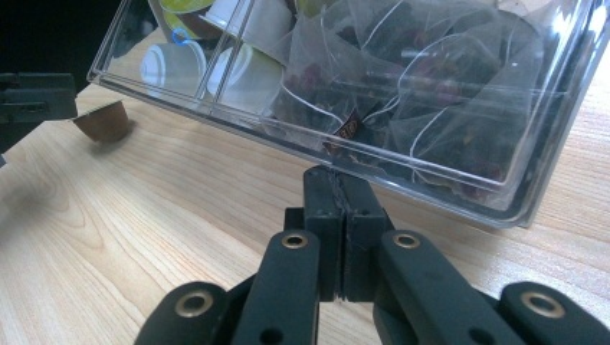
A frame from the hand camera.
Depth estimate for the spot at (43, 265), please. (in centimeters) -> 24.3 cm.
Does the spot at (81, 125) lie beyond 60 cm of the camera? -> no
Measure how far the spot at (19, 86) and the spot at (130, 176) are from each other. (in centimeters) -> Approximately 12.5 cm.
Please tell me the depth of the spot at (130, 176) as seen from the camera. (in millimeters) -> The camera is 278 mm from the spot at (130, 176).
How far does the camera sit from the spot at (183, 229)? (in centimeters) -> Looks like 21.8 cm.
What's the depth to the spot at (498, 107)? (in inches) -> Roughly 4.1 in.
